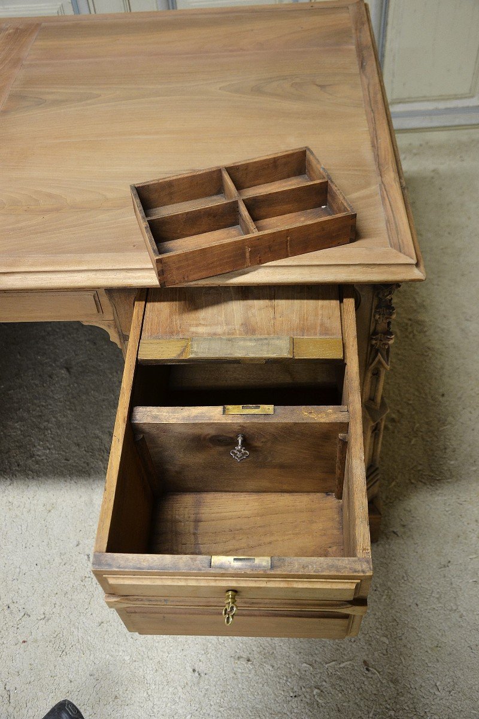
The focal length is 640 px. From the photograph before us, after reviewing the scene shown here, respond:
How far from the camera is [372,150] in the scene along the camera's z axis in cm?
125

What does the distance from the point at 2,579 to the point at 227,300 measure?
32.8 inches

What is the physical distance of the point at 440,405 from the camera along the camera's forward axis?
5.42 feet

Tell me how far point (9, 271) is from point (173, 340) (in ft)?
0.98

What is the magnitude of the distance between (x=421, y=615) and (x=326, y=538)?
384 millimetres

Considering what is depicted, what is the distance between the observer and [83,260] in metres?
1.07

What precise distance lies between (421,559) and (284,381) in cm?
50

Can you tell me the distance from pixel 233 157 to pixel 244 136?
9 centimetres

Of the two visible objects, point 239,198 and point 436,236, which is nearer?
point 239,198

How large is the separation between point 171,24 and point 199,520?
4.12 feet

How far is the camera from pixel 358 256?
3.40ft

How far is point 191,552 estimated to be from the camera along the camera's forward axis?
3.51ft

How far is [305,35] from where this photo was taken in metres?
1.57

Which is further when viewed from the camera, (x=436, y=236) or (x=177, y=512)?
(x=436, y=236)

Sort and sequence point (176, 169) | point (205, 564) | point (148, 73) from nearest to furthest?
point (205, 564) → point (176, 169) → point (148, 73)

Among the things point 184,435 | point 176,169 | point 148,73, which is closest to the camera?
point 184,435

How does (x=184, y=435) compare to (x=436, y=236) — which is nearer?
(x=184, y=435)

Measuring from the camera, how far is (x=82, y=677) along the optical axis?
1.25m

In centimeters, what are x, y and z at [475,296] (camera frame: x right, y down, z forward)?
(71, -19, 191)

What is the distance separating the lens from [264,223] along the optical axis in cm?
115

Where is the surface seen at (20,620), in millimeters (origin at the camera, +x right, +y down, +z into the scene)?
(-461, 548, 1335)

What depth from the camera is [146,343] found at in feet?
3.42

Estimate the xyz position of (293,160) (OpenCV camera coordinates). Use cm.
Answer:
(10, -38, 121)
